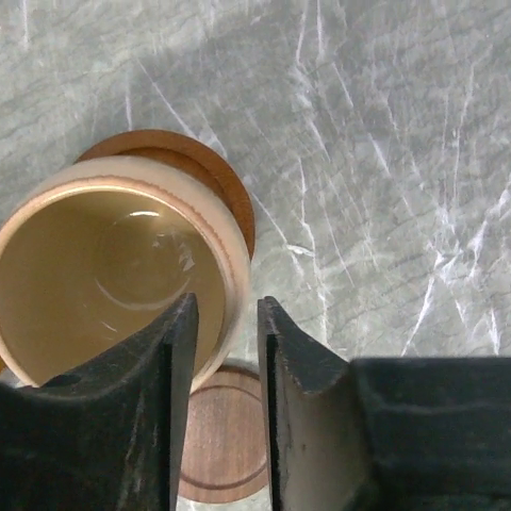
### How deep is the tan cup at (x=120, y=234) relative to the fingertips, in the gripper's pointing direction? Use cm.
~7 centimetres

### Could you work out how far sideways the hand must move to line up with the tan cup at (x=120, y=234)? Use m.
Left: 0.06 metres

